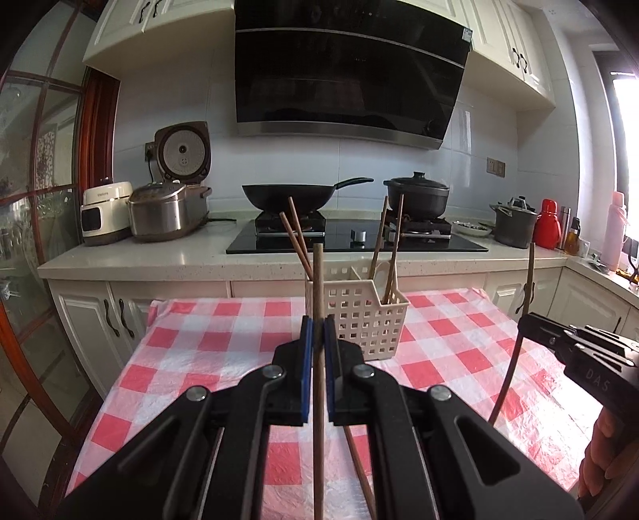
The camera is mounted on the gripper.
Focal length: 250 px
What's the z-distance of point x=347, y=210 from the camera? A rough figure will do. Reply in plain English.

114 centimeters, roughly.

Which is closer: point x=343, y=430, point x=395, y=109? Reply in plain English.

Should be point x=343, y=430.

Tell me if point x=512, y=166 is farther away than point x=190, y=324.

Yes.

